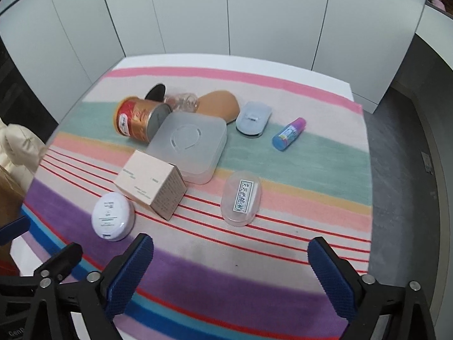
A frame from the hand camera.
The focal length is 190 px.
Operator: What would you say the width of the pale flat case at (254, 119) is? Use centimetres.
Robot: 3.9 centimetres
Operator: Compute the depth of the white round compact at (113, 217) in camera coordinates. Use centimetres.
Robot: 18.3 centimetres
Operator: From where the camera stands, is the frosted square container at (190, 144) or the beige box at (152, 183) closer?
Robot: the beige box
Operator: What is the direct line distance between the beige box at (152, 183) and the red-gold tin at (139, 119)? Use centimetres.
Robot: 9.1 centimetres
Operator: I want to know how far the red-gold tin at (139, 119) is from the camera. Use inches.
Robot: 7.9 inches
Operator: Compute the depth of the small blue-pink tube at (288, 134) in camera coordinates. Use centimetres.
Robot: 22.0 centimetres
